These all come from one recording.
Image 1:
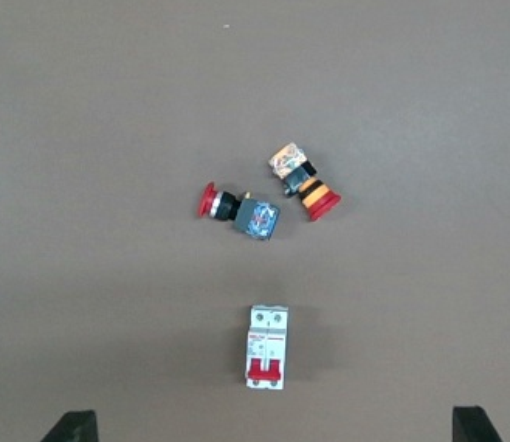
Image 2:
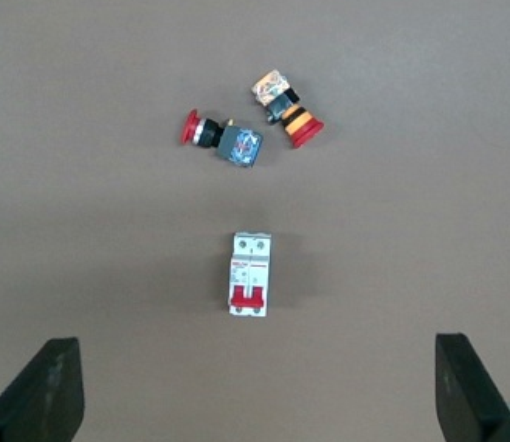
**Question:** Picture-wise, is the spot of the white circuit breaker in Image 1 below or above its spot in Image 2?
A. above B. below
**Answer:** B

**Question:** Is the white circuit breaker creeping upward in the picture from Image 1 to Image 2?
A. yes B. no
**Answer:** A

